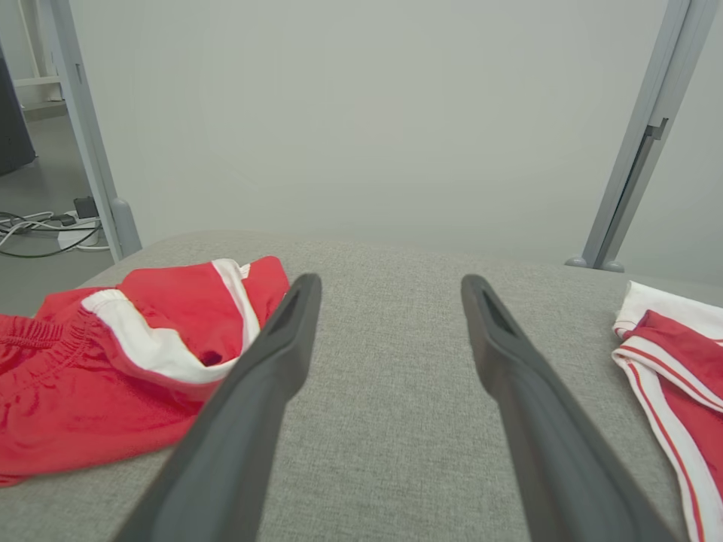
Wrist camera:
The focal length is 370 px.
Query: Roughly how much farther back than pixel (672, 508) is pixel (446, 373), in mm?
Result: 81 mm
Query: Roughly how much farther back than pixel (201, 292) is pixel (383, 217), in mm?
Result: 440 mm
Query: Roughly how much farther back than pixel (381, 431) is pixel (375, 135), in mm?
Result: 431 mm
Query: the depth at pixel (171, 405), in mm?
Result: 215 mm
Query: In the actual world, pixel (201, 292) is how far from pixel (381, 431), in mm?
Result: 160 mm
